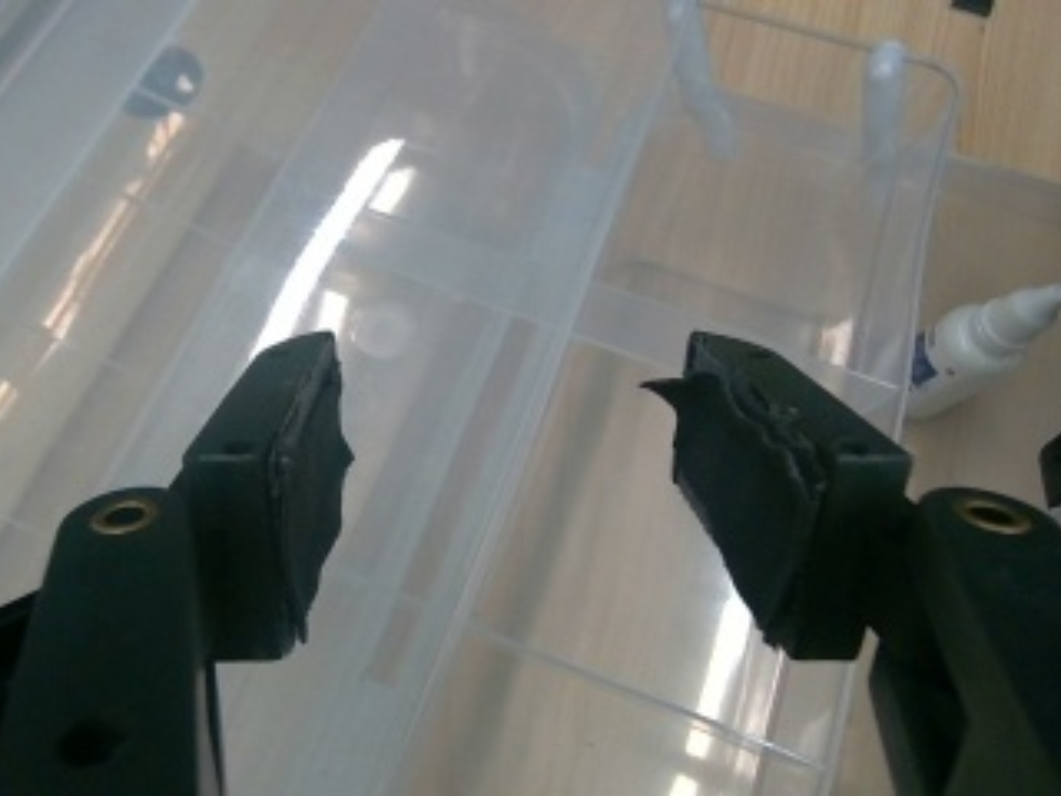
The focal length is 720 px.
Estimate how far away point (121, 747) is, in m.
0.049
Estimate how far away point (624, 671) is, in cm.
27.9
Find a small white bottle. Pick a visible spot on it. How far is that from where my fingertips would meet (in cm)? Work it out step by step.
Where the fingertips would meet: pixel (521, 410), depth ~ 11.2 cm
Small white bottle: pixel (973, 346), depth ~ 26.4 cm
Forward = object depth - fingertip depth = 26.4 - 11.2 = 15.2 cm
Right of the fingertips ~ 18.1 cm
Down from the fingertips ~ -2.1 cm
Straight-line distance = sqrt(forward**2 + right**2 + down**2) = sqrt(15.2**2 + 18.1**2 + (-2.1)**2) = 23.7 cm
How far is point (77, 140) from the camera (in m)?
0.369
